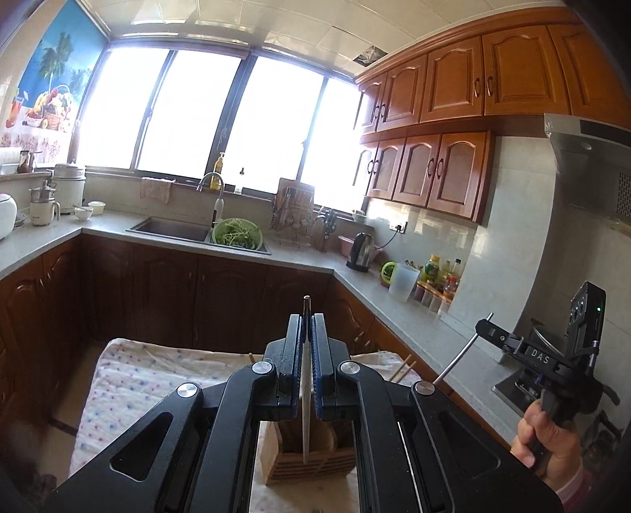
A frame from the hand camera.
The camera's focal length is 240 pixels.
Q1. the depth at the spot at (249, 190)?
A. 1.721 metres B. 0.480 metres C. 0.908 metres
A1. A.

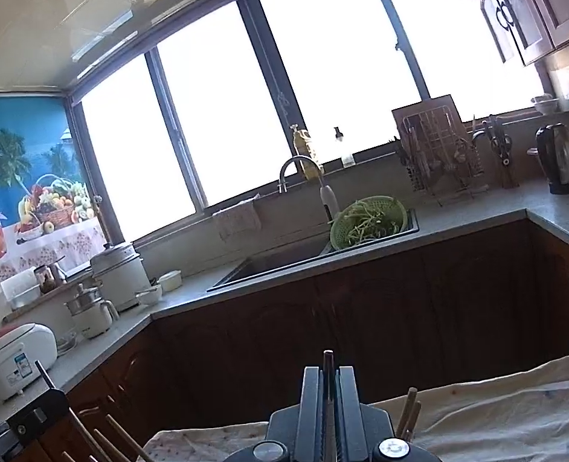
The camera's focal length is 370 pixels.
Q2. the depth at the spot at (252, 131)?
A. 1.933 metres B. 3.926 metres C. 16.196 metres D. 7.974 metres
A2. A.

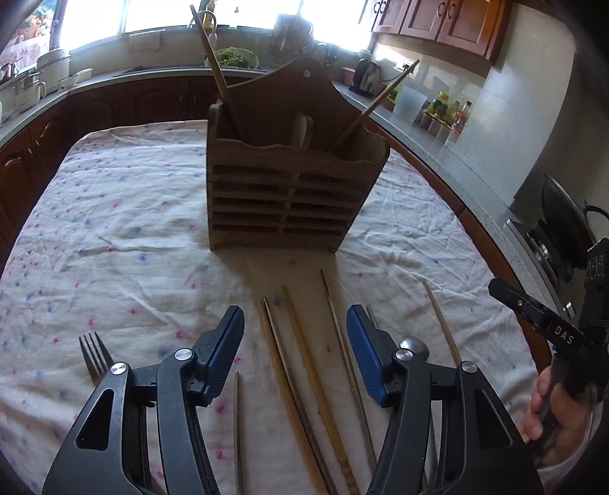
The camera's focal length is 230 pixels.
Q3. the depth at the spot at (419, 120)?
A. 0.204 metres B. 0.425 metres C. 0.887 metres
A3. C.

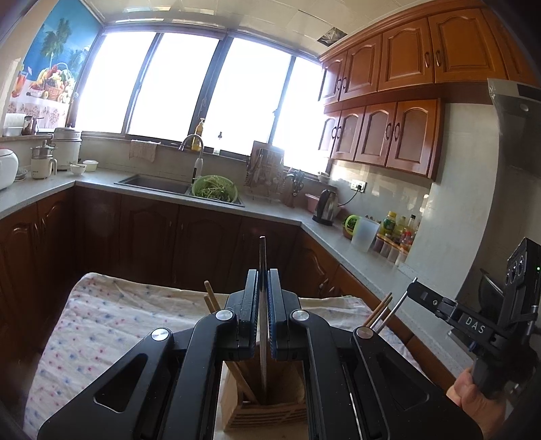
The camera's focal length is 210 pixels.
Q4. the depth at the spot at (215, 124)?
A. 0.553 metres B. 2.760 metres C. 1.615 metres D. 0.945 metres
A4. C.

